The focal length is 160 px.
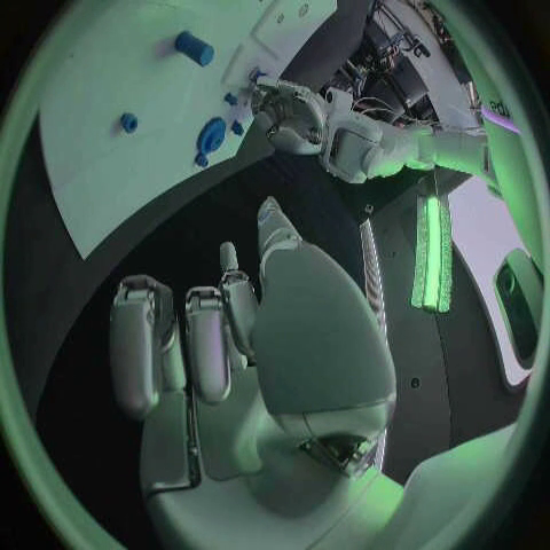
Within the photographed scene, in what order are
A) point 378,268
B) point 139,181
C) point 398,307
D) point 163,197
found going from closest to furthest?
point 139,181 → point 163,197 → point 398,307 → point 378,268

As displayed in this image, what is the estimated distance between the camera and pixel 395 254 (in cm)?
155.9

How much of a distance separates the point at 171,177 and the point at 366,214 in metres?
2.826

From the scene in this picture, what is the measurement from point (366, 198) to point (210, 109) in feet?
9.022

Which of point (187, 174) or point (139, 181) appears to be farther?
point (187, 174)

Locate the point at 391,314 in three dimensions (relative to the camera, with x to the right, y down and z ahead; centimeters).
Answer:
(123.1, 32.5, 128.1)

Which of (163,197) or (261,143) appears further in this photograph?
(261,143)

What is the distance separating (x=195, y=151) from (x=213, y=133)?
0.042 m

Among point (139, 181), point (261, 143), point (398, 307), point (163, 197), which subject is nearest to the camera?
point (139, 181)

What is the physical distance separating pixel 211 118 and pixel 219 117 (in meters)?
0.020

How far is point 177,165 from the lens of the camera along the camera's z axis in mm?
204

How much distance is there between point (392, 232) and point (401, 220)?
0.218 meters

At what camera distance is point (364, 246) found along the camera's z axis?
2.073 meters

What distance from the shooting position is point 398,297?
4.260 feet

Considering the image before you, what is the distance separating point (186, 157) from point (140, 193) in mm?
91

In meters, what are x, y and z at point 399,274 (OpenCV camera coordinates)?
(1.461, -0.004, 1.403)

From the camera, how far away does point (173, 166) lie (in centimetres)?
19.8

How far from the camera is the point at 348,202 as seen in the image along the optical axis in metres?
2.275

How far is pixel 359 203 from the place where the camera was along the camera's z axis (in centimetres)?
224.1

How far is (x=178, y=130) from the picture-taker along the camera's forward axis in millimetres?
151

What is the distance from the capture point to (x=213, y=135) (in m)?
0.212

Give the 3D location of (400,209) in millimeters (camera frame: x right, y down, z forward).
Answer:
(1998, -813, 1808)

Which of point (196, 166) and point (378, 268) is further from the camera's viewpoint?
point (378, 268)
